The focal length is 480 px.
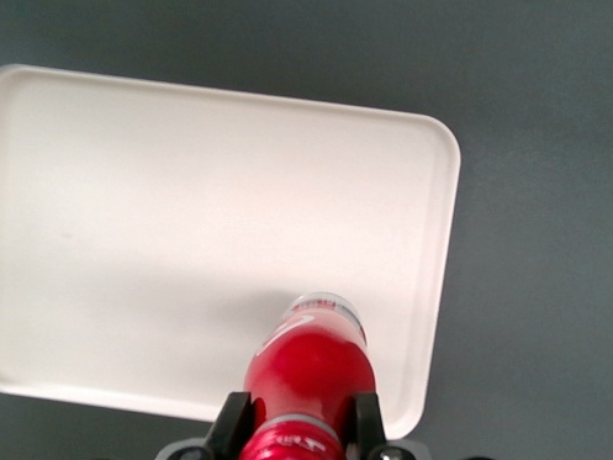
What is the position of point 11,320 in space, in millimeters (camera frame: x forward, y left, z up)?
(398, 244, -75)

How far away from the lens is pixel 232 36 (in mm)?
380

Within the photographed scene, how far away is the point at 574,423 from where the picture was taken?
14.85 inches

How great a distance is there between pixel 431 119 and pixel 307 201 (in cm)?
11.6

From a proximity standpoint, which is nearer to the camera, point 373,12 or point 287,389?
point 287,389

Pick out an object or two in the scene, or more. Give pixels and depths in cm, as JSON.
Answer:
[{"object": "small slim coke bottle", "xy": [302, 391], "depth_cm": 14.1}, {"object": "tray", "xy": [111, 231], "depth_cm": 39.0}]

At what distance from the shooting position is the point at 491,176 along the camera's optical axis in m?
0.373

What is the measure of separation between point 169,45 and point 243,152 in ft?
0.332

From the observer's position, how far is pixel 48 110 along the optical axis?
38.9 centimetres

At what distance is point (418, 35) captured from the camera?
1.224ft

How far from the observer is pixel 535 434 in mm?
379

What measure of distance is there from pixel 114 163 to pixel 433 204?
0.257 m

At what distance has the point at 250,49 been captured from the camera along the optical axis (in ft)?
1.246

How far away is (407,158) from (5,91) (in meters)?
0.322

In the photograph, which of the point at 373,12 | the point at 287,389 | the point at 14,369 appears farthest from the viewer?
the point at 14,369

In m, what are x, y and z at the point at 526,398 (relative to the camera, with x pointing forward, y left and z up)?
(0.378, -0.182, -0.140)

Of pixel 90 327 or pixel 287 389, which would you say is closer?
pixel 287 389

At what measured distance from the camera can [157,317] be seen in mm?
391
